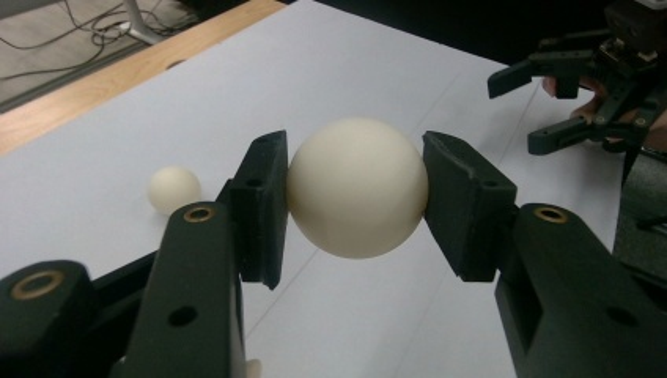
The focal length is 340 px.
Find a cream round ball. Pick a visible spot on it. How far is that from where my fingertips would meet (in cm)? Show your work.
Where the fingertips would meet: pixel (348, 174), depth ≈ 10.8 cm
Cream round ball: pixel (357, 188), depth ≈ 9.6 cm
Forward = object depth - fingertip depth = 9.6 - 10.8 = -1.2 cm
Right of the fingertips ≈ 0.2 cm
Down from the fingertips ≈ 0.4 cm
Total distance = sqrt(forward^2 + right^2 + down^2) = sqrt((-1.2)^2 + 0.2^2 + 0.4^2) = 1.3 cm
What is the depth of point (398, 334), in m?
0.232
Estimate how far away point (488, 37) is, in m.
0.833
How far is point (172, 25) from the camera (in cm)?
190.3
